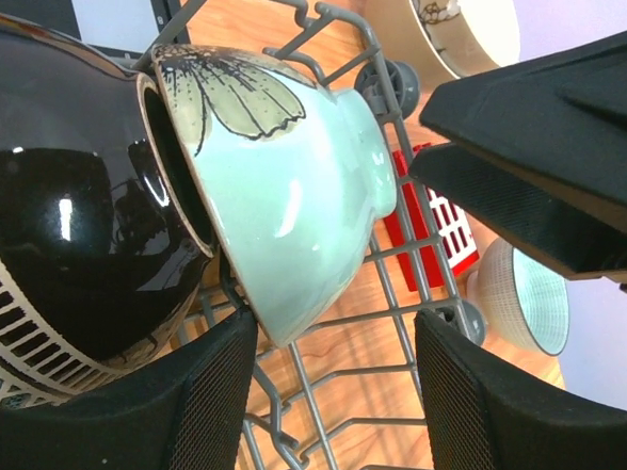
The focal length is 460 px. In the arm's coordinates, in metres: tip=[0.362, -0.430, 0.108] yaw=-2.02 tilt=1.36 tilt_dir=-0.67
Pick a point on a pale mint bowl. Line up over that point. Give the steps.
Pale mint bowl: pixel (283, 141)
Going straight down, the gripper lands at: (325, 319)
Offset right in the picture ≈ -0.038 m
Offset up in the picture ≈ 0.039 m
Picture right, in the arm's axes = (cos(yaw), sin(yaw)) = (cos(-2.02), sin(-2.02)) = (-0.434, -0.901)
Picture up, in the arm's axes = (-sin(yaw), cos(yaw)) = (0.901, -0.434)
Move = offset right * picture right + offset up * picture up = -0.038 * (-0.434, -0.901) + 0.039 * (0.901, -0.434) = (0.052, 0.017) m
New position = tip + move = (0.362, -0.430) + (0.052, 0.017) = (0.414, -0.413) m
Distance to move = sqrt(0.052^2 + 0.017^2) = 0.055 m
Lined up to begin with (within 0.02 m)? 0.055 >= 0.02, so no
